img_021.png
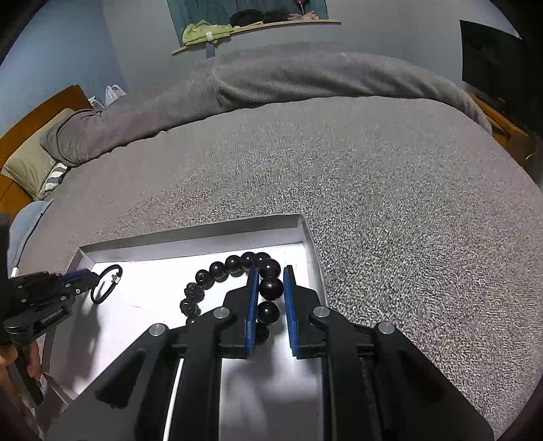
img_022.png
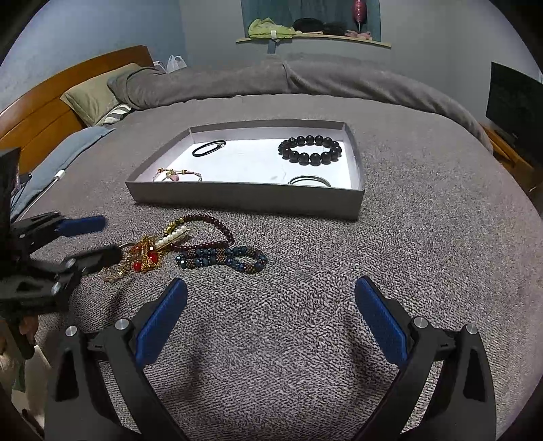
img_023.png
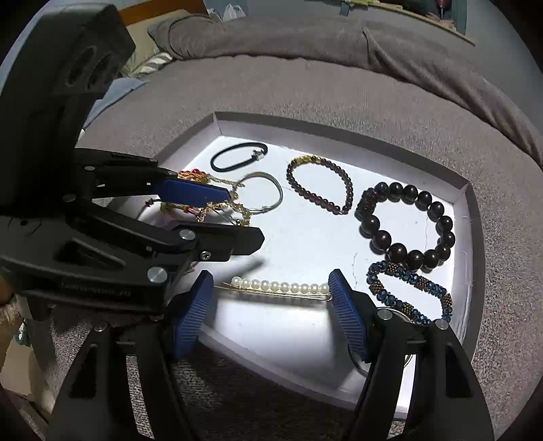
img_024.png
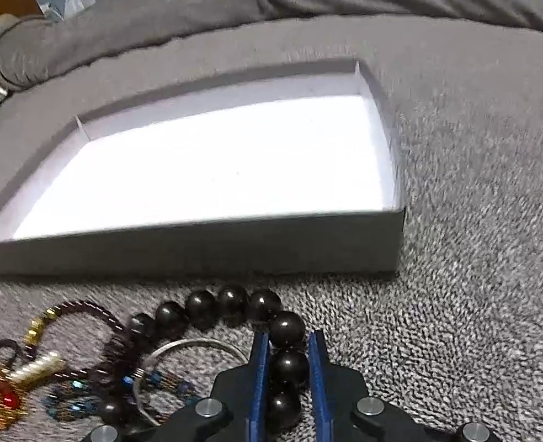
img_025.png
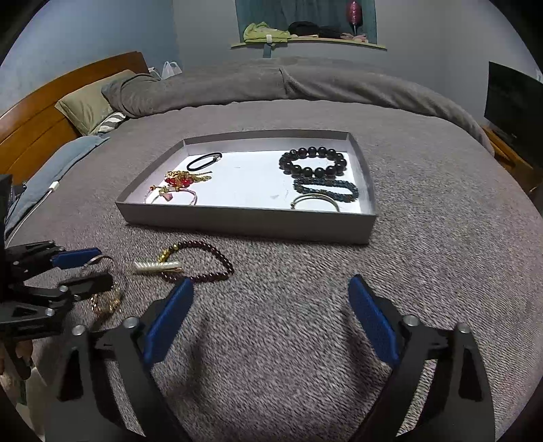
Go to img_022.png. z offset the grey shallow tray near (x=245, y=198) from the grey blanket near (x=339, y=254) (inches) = 1.7
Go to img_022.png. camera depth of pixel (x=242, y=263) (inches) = 6.6
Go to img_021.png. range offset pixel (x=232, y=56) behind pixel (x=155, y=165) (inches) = 15.6
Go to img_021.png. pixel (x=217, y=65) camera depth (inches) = 29.2
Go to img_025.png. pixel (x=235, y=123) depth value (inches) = 18.8
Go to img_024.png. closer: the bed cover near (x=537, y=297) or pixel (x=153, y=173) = bed cover near (x=537, y=297)
